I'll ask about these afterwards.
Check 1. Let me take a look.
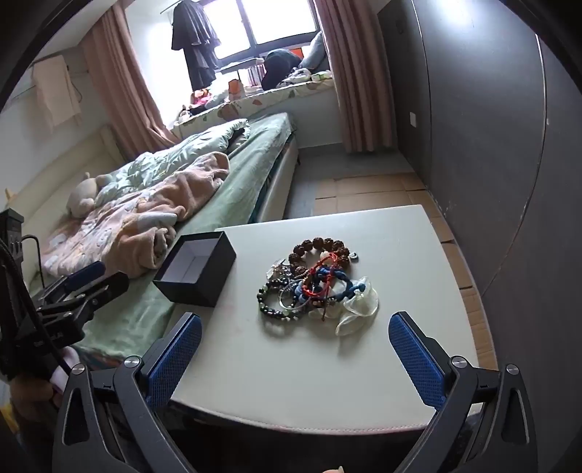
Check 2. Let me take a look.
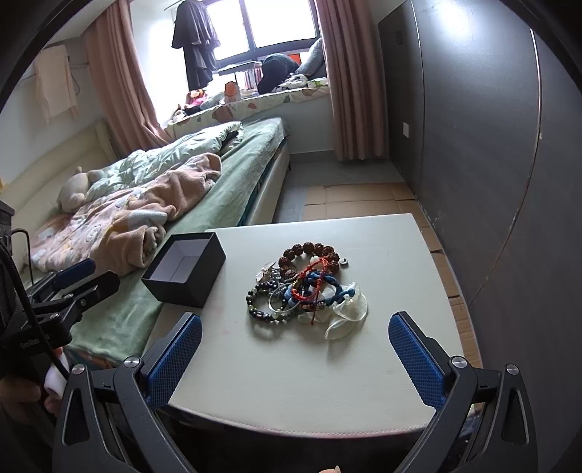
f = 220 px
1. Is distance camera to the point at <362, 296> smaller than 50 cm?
Yes
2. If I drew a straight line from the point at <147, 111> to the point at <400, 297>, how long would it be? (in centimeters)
Approx. 234.1 cm
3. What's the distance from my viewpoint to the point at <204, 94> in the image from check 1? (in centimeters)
Approx. 201.9 cm
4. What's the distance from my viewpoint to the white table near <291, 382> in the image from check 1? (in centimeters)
Approx. 22.0 cm
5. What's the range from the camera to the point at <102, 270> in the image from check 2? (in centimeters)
Approx. 37.9 cm
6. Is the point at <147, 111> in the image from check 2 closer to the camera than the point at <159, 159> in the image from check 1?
No
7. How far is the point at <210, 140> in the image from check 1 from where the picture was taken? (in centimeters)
Approx. 87.2 cm
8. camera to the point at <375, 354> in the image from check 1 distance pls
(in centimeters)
Approx. 21.8 cm
